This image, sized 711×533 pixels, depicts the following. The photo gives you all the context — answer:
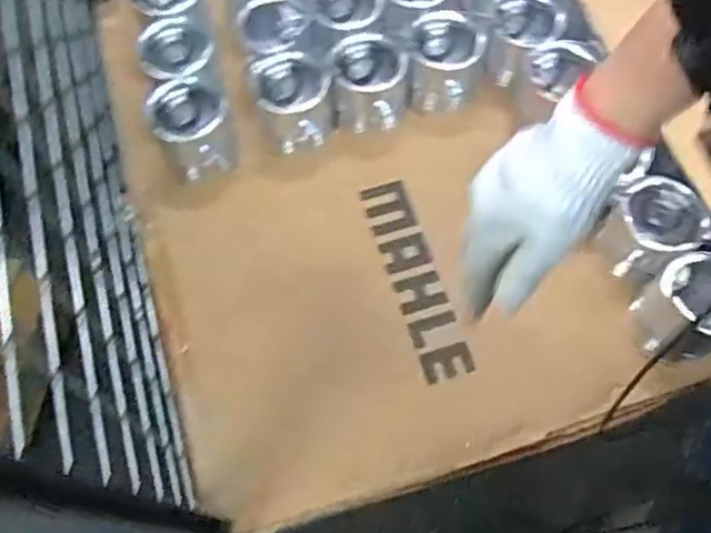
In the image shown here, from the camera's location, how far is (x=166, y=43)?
0.782 m

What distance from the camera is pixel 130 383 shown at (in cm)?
52.3

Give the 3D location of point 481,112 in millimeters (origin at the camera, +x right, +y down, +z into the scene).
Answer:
(146, -178, 801)

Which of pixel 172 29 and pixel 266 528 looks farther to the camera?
pixel 172 29

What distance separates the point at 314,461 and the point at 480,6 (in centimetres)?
53.4

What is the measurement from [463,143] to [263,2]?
0.904 feet

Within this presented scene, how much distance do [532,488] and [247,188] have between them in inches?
19.15

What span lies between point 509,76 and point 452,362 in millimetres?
331

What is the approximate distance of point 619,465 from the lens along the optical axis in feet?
2.667

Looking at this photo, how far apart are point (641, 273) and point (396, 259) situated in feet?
0.800

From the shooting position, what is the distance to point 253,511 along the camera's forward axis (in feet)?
2.031

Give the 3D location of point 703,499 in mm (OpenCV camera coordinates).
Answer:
(391, 262, 779)

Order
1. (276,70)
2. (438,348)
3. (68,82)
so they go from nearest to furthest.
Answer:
(68,82), (438,348), (276,70)

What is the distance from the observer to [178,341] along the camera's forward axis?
687 millimetres

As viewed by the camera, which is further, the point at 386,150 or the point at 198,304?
the point at 386,150

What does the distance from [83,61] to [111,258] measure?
0.788 feet

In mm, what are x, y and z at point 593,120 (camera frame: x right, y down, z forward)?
(127, -78, 369)

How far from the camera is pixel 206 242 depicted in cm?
75.4

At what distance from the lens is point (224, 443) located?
0.643 m

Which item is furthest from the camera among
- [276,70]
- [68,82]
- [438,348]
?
[276,70]

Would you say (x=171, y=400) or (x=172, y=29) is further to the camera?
(x=172, y=29)

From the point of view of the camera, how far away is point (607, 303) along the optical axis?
0.712m

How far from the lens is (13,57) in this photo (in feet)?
1.546
